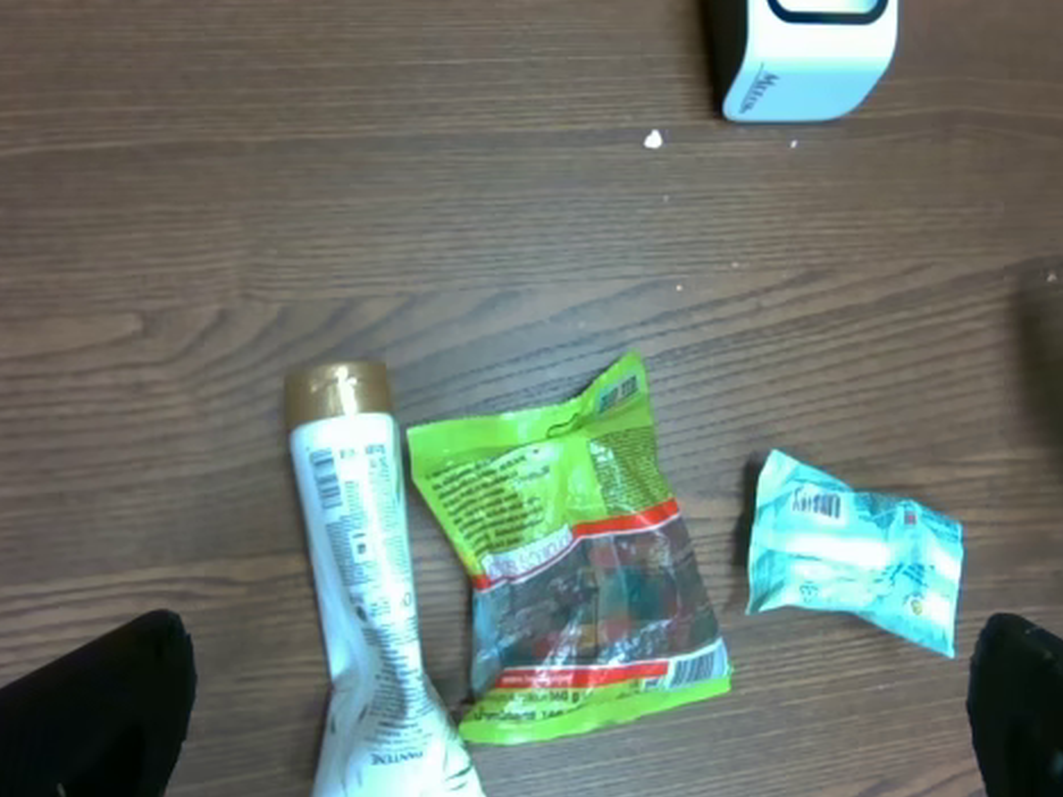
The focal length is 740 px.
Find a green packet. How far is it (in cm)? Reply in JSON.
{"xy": [600, 652], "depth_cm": 34.4}
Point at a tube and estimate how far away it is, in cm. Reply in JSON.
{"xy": [394, 752], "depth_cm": 30.0}
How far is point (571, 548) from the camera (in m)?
0.344
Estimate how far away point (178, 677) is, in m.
0.092
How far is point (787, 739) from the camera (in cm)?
38.4
